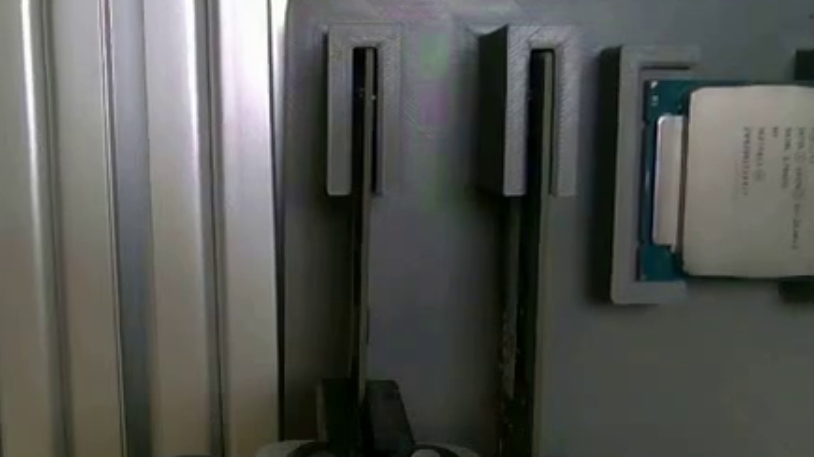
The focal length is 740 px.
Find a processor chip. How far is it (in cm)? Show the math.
Location: (771, 150)
Opposite edges: (764, 276), (774, 87)
Span in pixels = sqrt((774 - 764)**2 + (276 - 87)**2) = 189 px
Physical span ~ 4.2 cm
Depth = focal length * physical span / span in pixels = 740 * 4.2 / 189 = 16.4 cm
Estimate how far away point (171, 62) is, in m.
0.179
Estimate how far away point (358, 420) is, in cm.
13.3
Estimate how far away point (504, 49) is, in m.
0.151
